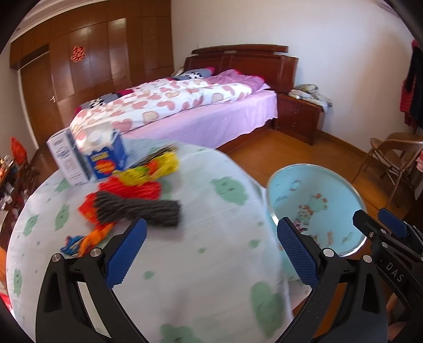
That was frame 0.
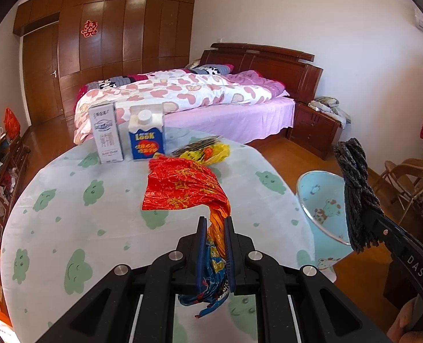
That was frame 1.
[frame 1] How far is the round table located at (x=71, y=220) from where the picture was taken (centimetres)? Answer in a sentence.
I'd say 21.5 cm.
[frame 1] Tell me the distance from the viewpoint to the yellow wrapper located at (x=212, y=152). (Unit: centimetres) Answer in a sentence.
I'd say 32.3 cm.
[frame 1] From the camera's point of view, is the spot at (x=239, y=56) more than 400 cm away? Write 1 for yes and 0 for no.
0
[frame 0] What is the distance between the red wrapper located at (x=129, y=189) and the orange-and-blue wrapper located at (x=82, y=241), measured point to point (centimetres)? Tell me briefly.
11.6 cm
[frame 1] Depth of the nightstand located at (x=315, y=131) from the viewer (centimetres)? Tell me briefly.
Maybe 162.9 cm.
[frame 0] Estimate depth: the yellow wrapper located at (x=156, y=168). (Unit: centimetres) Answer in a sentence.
The depth is 25.2 cm.
